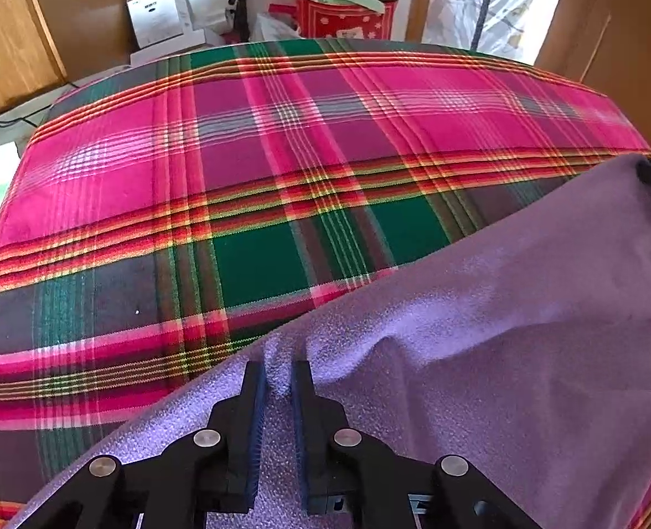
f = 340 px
Depth-wise, which is further back, the point at (202, 129) or the purple fleece garment at pixel (505, 301)? -> The point at (202, 129).
How far back from the lens is the point at (68, 268)? Give it in mm. -> 139 mm.
Determine whether the point at (247, 516) or the point at (523, 396) is closer to the camera. -> The point at (247, 516).
